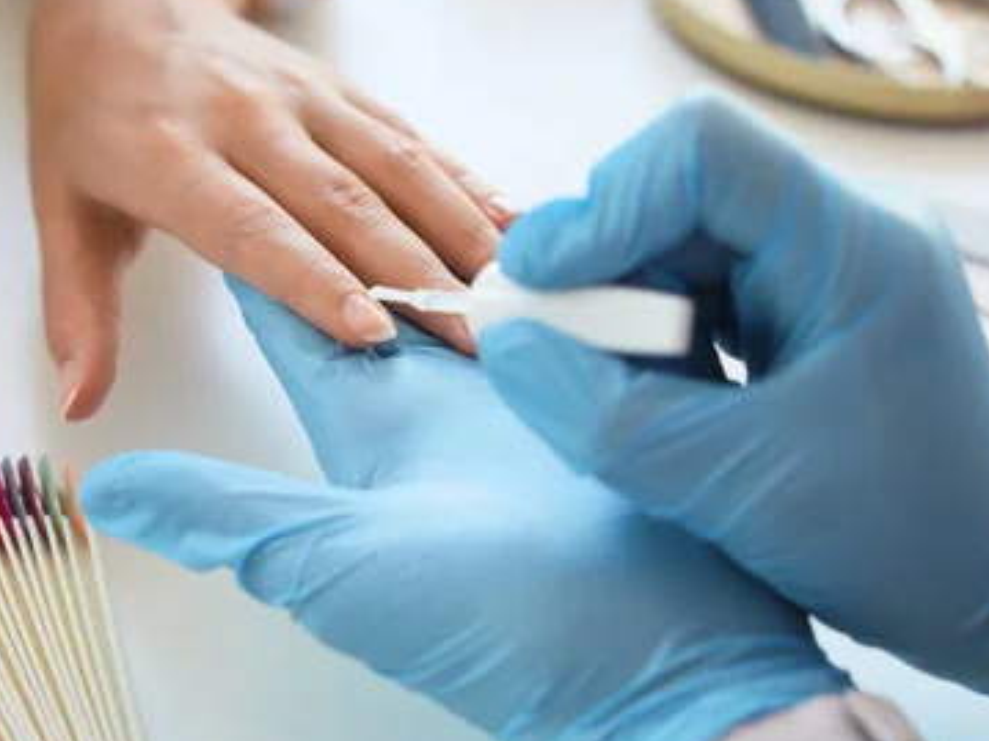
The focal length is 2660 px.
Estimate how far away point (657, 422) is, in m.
0.621
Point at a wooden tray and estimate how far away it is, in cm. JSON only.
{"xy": [847, 81], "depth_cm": 88.5}
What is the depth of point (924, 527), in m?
0.641
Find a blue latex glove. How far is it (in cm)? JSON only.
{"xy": [477, 574], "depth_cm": 63.5}
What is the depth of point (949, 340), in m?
0.632
